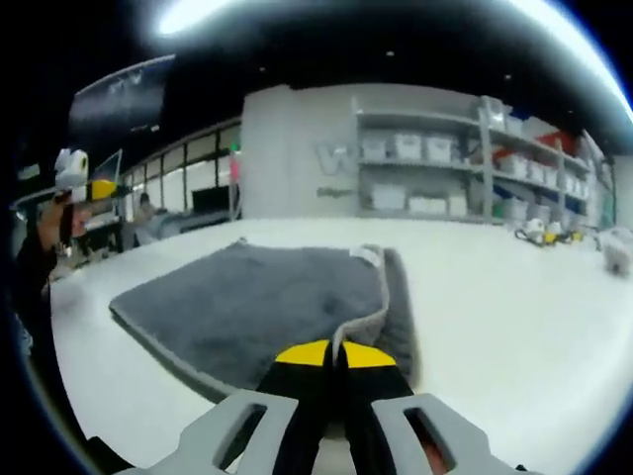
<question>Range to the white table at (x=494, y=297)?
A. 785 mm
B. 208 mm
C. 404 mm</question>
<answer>B</answer>
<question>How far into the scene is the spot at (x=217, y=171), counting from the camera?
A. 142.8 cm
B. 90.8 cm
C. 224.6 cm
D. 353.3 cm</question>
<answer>D</answer>
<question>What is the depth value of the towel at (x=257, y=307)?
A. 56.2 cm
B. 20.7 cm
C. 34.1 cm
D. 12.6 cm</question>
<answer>B</answer>
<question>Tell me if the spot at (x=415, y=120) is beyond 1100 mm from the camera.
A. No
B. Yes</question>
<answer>B</answer>
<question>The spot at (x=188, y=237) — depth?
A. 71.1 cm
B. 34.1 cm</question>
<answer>A</answer>
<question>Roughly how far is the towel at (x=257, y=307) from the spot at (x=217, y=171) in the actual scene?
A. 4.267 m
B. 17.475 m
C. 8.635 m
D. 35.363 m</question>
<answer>A</answer>
